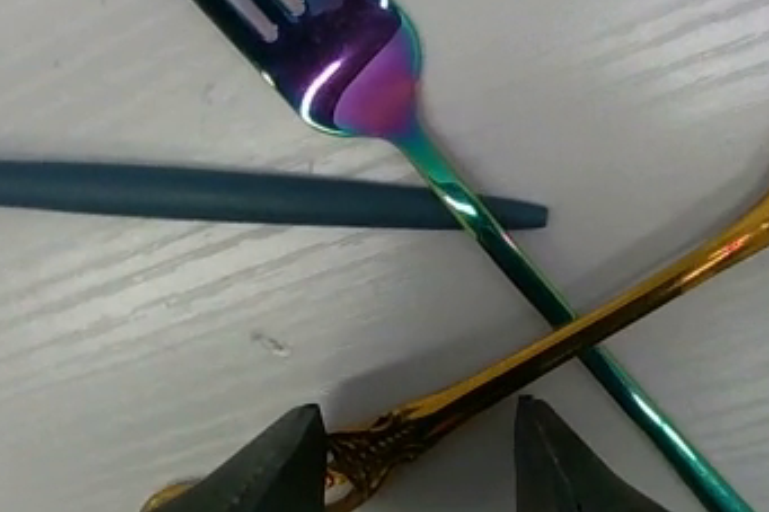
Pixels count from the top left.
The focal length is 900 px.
1. If you cut the picture in two and binned the half without the navy fork at x=129, y=188, which half, left or right, did you bin?
right
2. Is the right half of the image free of the navy fork at x=129, y=188?
yes
3. If the photo is rotated 90 degrees clockwise, which ends up farther left: the navy fork at x=129, y=188 or the gold fork at x=673, y=294?
the gold fork
4. Someone who gets it wrong says the gold fork at x=673, y=294 is on which side of the gripper in the camera view, left or right?
left
5. Which of the iridescent teal-purple fork at x=355, y=71 or the gold fork at x=673, y=294 does not have the other one to its right, from the camera's view?
the gold fork
